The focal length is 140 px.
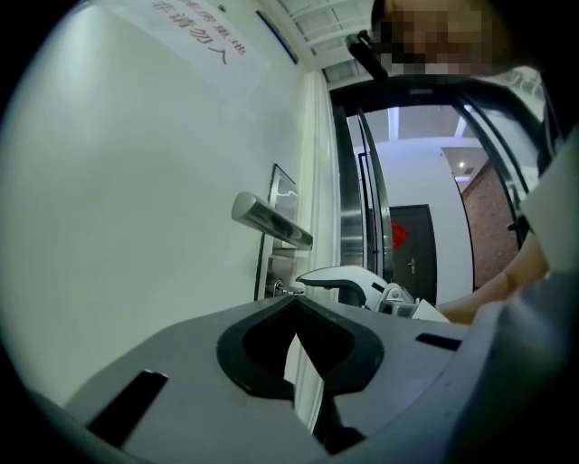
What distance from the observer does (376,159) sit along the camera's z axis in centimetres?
54.6

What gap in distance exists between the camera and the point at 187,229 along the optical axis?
0.332 ft

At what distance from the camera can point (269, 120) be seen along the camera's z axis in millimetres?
202

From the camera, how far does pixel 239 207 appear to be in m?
0.08

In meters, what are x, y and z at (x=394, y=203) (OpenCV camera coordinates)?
(2.325, -0.609, 2.579)

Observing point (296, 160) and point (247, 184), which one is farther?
point (296, 160)

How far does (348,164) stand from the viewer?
0.56m

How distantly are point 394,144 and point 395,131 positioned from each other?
1.194 feet

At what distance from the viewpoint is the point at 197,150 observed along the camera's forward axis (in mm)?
106

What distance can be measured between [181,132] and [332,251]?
0.31 metres

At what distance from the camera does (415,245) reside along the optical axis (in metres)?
2.19

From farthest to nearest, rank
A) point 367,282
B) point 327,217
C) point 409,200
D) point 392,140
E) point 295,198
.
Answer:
point 392,140 → point 409,200 → point 327,217 → point 295,198 → point 367,282

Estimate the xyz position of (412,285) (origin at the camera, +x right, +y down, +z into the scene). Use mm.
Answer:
(2394, 1079, 2028)

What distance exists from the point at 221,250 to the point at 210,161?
92mm

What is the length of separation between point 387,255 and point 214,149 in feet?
1.90

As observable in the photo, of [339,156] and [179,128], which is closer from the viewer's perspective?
[179,128]

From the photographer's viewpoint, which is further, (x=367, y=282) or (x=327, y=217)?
(x=327, y=217)

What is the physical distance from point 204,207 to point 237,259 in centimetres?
6.5

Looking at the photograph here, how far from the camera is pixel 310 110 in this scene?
13.83 inches

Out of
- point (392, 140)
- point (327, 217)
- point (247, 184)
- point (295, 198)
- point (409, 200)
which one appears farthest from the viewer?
point (392, 140)

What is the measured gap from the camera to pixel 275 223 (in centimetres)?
10.5

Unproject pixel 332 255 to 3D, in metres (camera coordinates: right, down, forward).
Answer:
(0.093, 0.054, 0.291)

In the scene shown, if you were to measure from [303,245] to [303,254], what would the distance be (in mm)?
84
